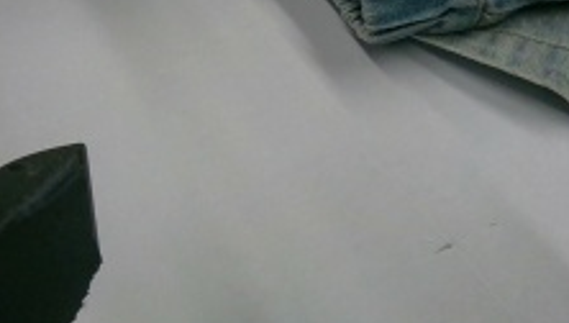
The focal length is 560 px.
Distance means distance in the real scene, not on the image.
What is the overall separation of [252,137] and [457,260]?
83 millimetres

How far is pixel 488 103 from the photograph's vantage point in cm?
21.0

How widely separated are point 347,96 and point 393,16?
0.114 feet

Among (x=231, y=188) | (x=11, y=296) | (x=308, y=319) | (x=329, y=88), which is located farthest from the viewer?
(x=329, y=88)

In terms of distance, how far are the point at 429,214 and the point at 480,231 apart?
0.056ft

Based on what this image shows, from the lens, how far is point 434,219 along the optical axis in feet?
0.60

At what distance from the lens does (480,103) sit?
21.0 cm

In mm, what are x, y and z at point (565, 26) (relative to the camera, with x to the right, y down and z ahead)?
(108, -52, 205)

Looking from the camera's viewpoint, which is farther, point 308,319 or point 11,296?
point 308,319

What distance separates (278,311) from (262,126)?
0.230 ft

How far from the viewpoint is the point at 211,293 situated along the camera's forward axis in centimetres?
17.2

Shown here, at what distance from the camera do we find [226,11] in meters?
0.24

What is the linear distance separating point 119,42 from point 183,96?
0.04 m

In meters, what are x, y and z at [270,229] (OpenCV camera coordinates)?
(-0.004, 0.022, 0.183)

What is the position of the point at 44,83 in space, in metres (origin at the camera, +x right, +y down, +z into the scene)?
(-0.095, -0.031, 0.224)

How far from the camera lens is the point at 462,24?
0.21 meters

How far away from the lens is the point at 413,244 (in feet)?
0.58

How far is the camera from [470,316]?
16.4 cm

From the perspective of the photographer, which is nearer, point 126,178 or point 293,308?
point 293,308

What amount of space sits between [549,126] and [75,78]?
0.18 m

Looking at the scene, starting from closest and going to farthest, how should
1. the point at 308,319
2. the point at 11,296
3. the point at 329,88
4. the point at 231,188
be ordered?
1. the point at 11,296
2. the point at 308,319
3. the point at 231,188
4. the point at 329,88

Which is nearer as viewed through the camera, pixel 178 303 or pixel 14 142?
pixel 178 303

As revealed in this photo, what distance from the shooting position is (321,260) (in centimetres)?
17.6
